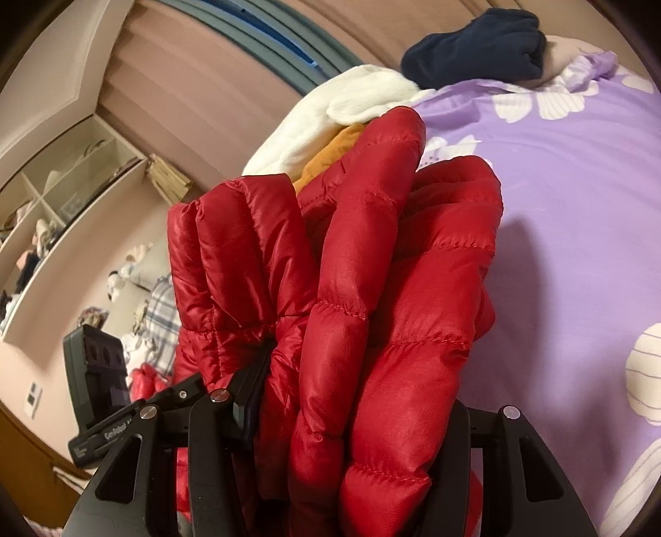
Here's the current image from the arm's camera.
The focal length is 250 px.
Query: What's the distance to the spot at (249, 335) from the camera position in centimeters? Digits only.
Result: 10.6
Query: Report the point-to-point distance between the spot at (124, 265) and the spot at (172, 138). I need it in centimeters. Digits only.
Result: 84.7
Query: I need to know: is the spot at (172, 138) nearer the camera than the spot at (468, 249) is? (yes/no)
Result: No
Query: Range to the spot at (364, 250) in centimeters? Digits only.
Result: 7.5
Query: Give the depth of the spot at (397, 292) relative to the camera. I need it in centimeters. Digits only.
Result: 8.1
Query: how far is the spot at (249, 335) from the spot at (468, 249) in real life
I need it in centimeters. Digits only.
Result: 9.3
